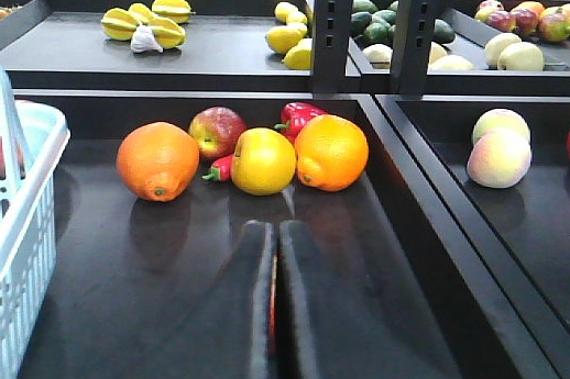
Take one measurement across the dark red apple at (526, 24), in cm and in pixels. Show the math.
Actual span ~ 7.0 cm
Edges: (523, 8), (528, 34)
Apparent span = sqrt((528 - 523)**2 + (34 - 8)**2) = 26 px
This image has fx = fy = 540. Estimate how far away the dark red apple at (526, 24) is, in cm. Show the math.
Distance = focal length * actual span / apparent span = 540 * 7.0 / 26 = 145.4 cm
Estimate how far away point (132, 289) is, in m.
0.516
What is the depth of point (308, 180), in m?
0.672
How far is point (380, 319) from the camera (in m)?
0.486
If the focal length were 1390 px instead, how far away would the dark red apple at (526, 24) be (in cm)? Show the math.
Distance = focal length * actual span / apparent span = 1390 * 7.0 / 26 = 374.2 cm
